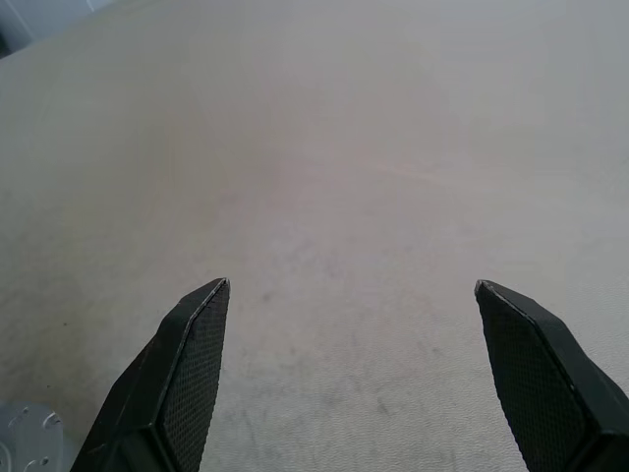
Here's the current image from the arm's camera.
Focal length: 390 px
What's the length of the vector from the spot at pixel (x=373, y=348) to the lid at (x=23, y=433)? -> A string stretched from the spot at pixel (x=373, y=348) to the lid at (x=23, y=433) would measure 160 millimetres.
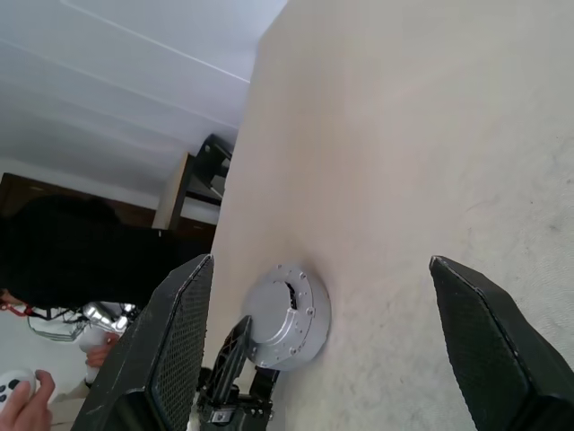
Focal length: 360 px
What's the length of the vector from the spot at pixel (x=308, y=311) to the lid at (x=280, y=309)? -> A string stretched from the spot at pixel (x=308, y=311) to the lid at (x=280, y=309) would measure 25 millimetres.
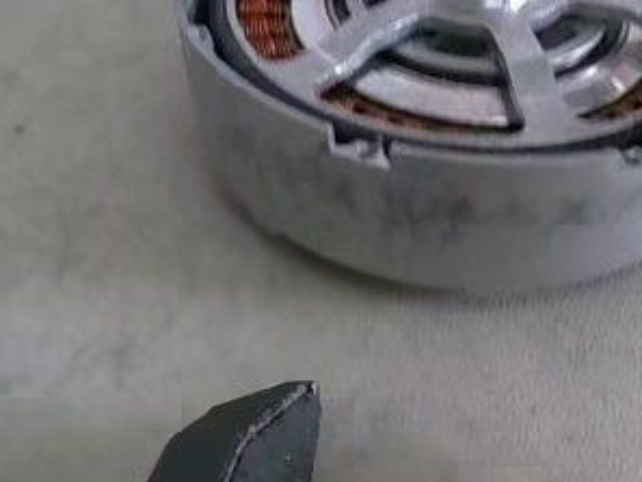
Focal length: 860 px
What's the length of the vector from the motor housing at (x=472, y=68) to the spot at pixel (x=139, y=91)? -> A string stretched from the motor housing at (x=472, y=68) to the spot at pixel (x=139, y=91) would measure 60 millimetres.
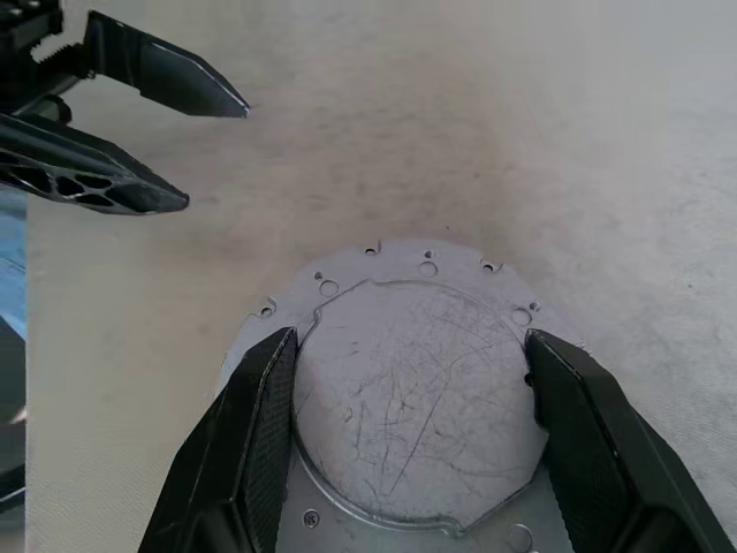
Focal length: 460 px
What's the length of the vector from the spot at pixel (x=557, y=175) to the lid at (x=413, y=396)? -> A string stretched from the spot at pixel (x=557, y=175) to the lid at (x=413, y=396) would measure 148 millimetres.
